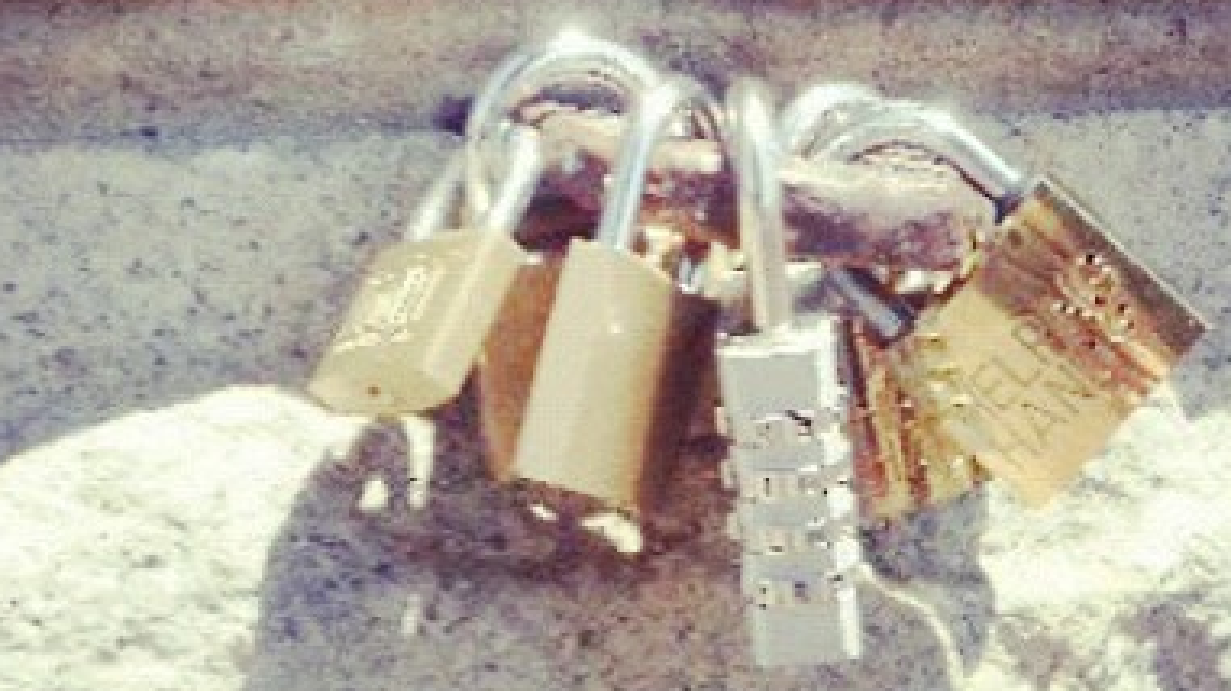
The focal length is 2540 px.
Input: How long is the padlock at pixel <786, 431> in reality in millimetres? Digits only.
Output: 74
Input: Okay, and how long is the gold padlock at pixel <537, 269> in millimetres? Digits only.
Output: 63
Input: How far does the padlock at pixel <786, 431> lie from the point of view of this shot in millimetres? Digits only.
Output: 322
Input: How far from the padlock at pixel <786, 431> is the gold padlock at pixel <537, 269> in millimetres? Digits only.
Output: 39
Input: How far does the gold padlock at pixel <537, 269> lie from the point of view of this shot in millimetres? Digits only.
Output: 334
